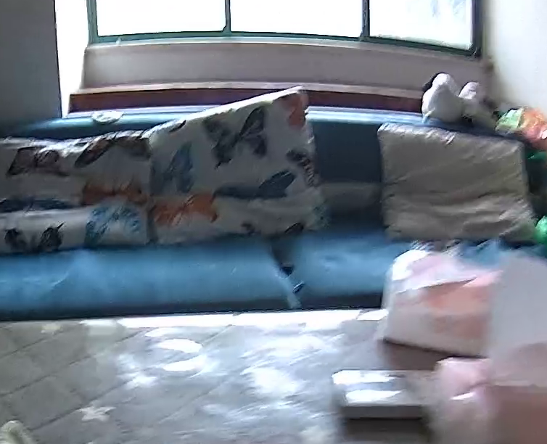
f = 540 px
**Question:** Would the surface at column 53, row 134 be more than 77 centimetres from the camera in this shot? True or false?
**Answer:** true

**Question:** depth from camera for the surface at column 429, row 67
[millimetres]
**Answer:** 2630 millimetres

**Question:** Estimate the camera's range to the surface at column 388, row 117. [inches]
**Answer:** 80 inches

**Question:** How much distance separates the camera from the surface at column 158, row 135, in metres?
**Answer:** 1.75 metres

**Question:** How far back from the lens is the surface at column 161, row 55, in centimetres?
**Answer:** 244 centimetres

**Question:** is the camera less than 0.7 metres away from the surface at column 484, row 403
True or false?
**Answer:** true

